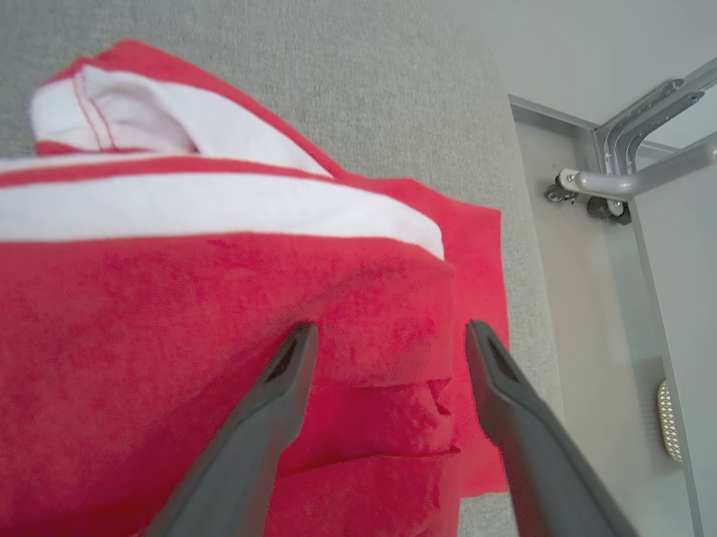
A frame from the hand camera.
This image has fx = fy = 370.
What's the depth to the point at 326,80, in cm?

20.8 cm.

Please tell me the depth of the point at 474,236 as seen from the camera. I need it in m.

0.200 m.

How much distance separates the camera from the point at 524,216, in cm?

23.4 cm.

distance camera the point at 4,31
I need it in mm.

161 mm.

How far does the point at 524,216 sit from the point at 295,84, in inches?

6.1 in.

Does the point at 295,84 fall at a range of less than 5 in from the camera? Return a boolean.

False

